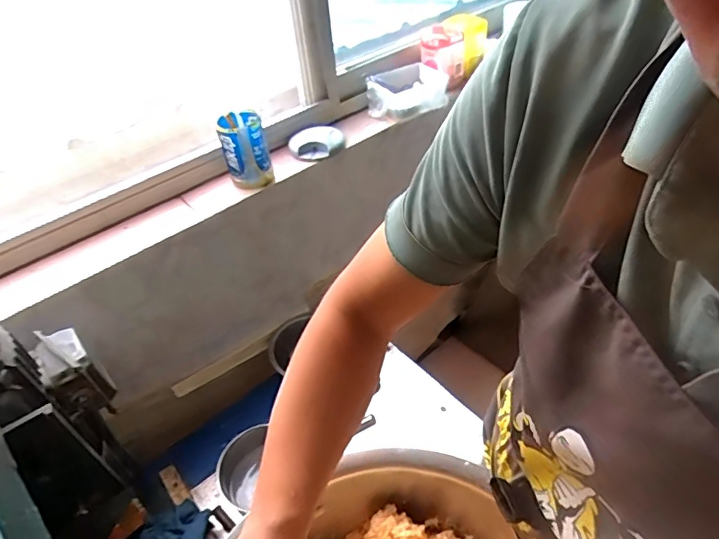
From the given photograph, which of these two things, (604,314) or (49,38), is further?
(49,38)

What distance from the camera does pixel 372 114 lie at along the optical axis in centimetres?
111.3

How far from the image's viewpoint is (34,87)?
27.12 inches

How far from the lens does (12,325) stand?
2.469 ft

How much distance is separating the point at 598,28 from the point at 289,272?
2.859 ft

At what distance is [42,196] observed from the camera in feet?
2.803

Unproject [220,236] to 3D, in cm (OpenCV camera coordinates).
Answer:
(-26.5, -6.3, 92.2)

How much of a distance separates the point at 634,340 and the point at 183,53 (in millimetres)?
853

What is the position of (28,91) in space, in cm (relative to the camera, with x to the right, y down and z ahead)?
(-47.2, -25.4, 69.4)

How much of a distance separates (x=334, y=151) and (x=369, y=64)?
0.947 ft

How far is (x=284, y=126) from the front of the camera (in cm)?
101.9

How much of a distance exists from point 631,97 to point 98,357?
0.929 meters

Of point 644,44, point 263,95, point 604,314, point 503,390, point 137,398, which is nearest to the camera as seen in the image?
point 644,44

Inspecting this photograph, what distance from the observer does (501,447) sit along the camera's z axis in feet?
1.551

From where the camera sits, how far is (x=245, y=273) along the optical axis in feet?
3.316

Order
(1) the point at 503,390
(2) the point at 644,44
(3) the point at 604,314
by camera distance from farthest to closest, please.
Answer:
(1) the point at 503,390 > (3) the point at 604,314 > (2) the point at 644,44

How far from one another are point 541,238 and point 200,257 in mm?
750

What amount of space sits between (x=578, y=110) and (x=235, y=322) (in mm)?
898

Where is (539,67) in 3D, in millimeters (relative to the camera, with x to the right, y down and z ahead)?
(100, -111, 268)

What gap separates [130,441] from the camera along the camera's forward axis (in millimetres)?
1002

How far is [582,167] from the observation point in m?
0.257

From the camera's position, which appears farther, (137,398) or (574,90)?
(137,398)

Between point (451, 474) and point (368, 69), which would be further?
point (368, 69)
